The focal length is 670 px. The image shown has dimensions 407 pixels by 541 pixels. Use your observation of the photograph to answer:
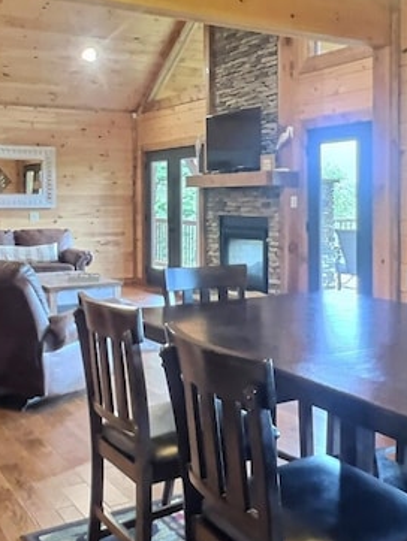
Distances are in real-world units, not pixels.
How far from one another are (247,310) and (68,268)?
6.60 metres

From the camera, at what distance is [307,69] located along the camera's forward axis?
20.9 feet

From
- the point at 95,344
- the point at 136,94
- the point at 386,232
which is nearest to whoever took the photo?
the point at 95,344

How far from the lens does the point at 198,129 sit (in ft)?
29.2

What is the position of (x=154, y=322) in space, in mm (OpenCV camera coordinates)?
(-178, 183, 2497)

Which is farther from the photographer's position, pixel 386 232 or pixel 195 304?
pixel 386 232

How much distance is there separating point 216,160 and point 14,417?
14.4 feet

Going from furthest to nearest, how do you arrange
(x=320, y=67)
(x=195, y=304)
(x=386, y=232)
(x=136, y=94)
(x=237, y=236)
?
(x=136, y=94) → (x=237, y=236) → (x=320, y=67) → (x=386, y=232) → (x=195, y=304)

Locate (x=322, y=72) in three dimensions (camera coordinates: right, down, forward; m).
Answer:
(1.13, -1.90, 6.20)

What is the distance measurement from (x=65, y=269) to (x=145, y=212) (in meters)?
2.06

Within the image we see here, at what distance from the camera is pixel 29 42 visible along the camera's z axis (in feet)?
27.9

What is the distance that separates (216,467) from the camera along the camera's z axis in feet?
5.25

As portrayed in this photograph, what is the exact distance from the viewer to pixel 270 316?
2668 mm

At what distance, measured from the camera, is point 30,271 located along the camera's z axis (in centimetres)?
427

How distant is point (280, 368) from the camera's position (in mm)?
1856

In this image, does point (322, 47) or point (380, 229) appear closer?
point (380, 229)

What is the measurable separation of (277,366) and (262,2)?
227 centimetres

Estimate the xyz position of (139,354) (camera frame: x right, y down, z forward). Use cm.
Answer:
(-18, 24, 199)

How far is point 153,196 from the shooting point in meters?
10.4

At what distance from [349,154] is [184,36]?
3.90 meters

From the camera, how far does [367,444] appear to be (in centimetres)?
209

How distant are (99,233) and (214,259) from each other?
2.83 m

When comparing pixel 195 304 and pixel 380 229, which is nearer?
pixel 195 304
